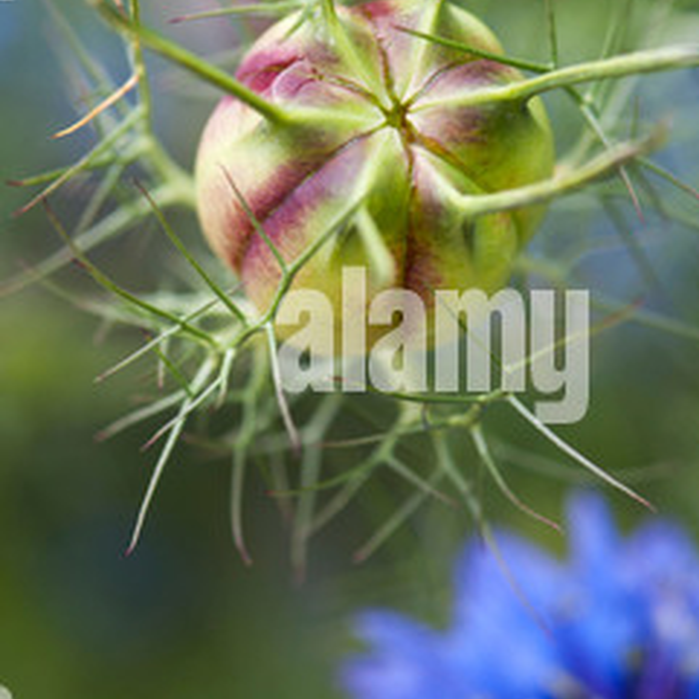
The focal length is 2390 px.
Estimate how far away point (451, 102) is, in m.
0.153
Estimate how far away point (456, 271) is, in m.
0.156
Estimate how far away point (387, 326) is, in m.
0.159
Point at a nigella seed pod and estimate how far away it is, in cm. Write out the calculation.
Pixel: (372, 155)
Opposite edges: (198, 198), (543, 111)
Size in pixels = √((543 - 198)² + (198 - 111)²) = 356 px
True size ≈ 2.3 cm
Depth = focal length × true size / size in pixels = 2390 × 2.3 / 356 = 15.4 cm
